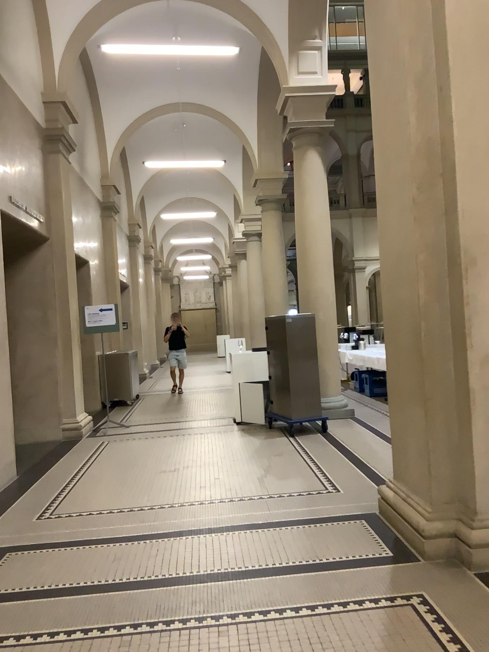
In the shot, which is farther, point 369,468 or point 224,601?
point 369,468

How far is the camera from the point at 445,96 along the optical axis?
3.11 meters

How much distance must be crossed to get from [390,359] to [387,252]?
69 cm

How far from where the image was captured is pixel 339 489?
14.4 feet

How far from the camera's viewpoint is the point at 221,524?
3779 millimetres

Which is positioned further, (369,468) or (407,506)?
(369,468)

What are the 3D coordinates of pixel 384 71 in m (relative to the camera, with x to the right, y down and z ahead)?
(0.90, -1.64, 3.54)

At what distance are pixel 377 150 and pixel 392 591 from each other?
2.69 meters

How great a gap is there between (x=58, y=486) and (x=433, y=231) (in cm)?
379

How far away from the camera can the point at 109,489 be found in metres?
4.71

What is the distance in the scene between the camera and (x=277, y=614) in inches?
104

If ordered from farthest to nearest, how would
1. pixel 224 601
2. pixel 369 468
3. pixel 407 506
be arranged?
pixel 369 468, pixel 407 506, pixel 224 601

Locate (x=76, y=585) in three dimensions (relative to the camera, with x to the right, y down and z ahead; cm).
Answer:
(-94, 145, 302)

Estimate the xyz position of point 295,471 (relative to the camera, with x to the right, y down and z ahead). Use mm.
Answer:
(451, 1329, 4914)

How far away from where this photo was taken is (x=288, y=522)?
376cm

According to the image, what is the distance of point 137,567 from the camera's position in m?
3.19

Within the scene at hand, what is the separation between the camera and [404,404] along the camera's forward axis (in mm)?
3441

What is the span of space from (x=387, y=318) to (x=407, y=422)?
674 mm

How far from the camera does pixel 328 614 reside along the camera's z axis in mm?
2605

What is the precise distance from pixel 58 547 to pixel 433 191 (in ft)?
10.7

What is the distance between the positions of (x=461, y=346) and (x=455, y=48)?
1.69 m

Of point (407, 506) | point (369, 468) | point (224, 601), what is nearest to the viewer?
point (224, 601)

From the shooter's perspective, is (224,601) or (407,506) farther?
(407,506)
